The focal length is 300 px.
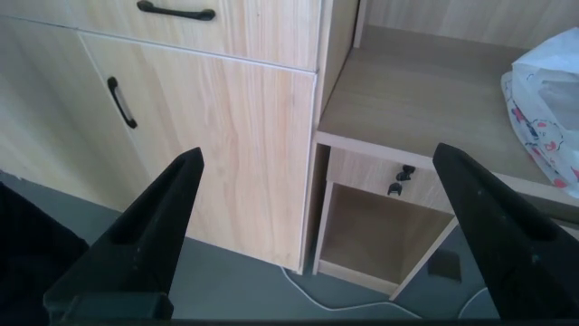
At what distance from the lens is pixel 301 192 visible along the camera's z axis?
0.662m

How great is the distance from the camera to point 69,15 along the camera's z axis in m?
0.507

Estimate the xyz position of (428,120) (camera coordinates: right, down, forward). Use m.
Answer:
(0.258, -0.093, 0.542)

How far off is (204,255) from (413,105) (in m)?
0.863

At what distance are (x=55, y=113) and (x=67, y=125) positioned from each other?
39 millimetres

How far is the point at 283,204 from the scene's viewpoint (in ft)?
2.353

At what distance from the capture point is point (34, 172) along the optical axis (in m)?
1.142

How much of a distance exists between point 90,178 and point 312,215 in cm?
77.1

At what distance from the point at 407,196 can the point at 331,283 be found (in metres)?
0.564

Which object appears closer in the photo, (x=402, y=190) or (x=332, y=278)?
(x=402, y=190)

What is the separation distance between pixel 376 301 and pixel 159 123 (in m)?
0.861

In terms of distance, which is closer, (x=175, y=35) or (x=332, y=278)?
(x=175, y=35)

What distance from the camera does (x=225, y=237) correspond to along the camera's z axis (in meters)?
0.965

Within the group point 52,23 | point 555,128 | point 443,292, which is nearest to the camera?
point 555,128

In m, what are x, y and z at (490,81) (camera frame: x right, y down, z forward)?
(0.429, -0.191, 0.621)

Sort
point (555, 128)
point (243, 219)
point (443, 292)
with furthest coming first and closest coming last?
point (443, 292) → point (243, 219) → point (555, 128)

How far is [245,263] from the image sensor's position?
1064 mm

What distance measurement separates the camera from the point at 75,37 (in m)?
0.537

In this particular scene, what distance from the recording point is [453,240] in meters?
1.120

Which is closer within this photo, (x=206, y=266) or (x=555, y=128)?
(x=555, y=128)

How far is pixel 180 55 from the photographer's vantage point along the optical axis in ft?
1.604

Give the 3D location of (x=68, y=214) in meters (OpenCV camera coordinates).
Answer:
(-0.858, 0.164, 1.152)

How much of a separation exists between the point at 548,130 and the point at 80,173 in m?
1.232
